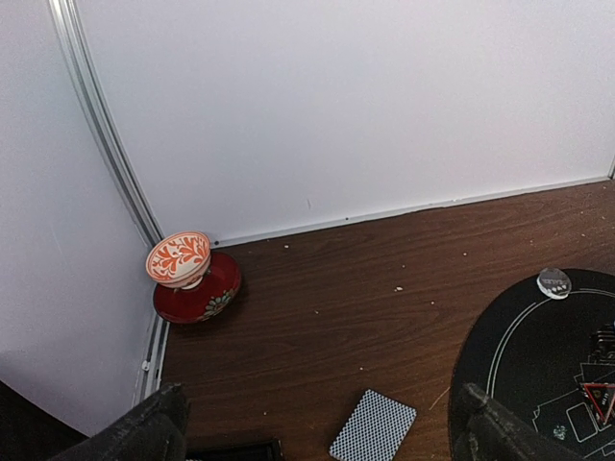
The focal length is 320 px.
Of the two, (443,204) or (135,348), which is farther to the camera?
(443,204)

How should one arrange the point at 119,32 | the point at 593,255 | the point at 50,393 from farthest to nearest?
the point at 593,255 → the point at 119,32 → the point at 50,393

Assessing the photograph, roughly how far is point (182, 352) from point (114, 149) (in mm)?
350

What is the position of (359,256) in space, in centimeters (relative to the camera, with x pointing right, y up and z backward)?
(7.3, -2.7, -53.0)

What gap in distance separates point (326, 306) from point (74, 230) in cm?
38.2

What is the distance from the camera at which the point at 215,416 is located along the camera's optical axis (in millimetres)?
345

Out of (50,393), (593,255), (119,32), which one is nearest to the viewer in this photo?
(50,393)

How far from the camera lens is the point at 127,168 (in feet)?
1.63

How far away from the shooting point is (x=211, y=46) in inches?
16.09

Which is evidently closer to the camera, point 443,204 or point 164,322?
point 164,322

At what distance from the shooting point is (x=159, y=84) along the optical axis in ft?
1.41

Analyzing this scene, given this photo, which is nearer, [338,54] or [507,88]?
[338,54]

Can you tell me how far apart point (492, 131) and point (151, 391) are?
733 millimetres

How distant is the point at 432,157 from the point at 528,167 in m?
0.25

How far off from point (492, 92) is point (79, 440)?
79.7 centimetres

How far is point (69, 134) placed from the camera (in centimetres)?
36.8

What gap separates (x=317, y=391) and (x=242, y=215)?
36.0 cm

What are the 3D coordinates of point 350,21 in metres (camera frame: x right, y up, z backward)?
(0.052, 0.328, -0.407)

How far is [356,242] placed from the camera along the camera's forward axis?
55.9 centimetres

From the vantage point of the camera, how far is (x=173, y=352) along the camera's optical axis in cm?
42.3

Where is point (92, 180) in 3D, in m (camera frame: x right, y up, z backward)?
(-0.354, 0.096, -0.425)

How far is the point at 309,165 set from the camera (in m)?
0.55

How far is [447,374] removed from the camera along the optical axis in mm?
352
